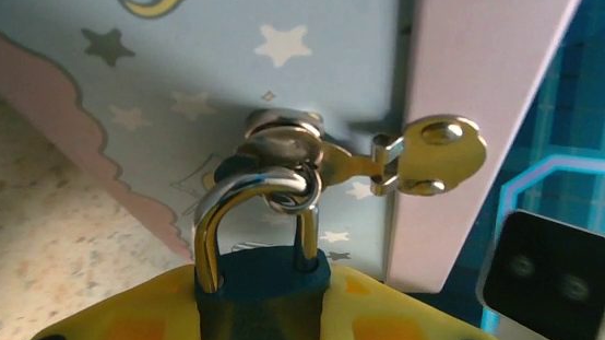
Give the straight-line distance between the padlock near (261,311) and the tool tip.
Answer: 22 mm
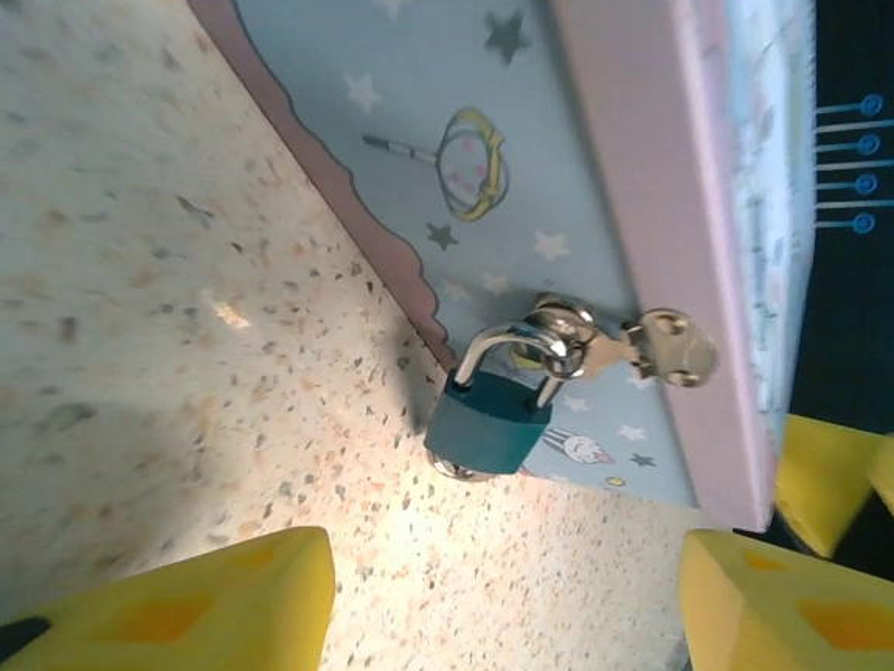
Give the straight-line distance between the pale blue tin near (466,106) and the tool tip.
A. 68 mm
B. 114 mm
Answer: A.
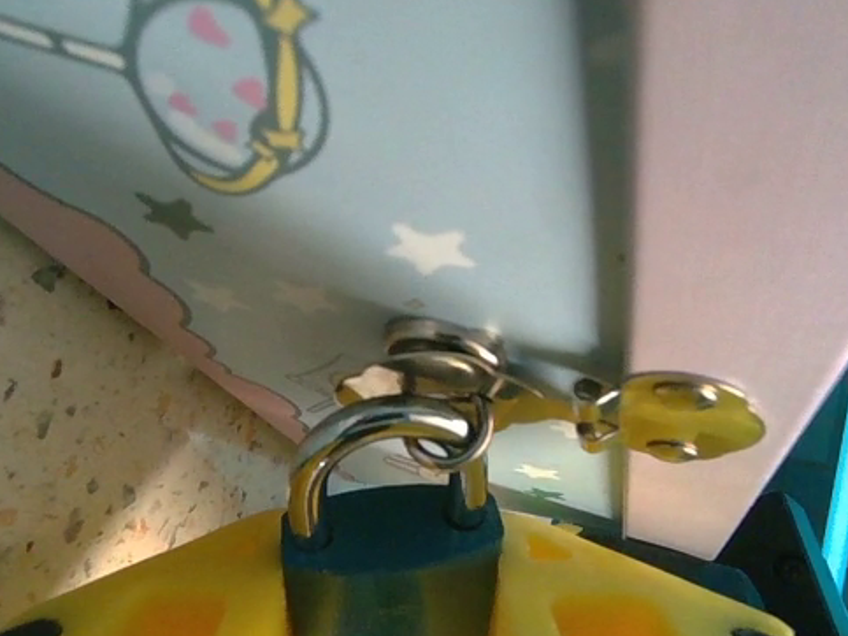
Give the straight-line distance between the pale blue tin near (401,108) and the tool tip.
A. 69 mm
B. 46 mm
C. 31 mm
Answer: A.
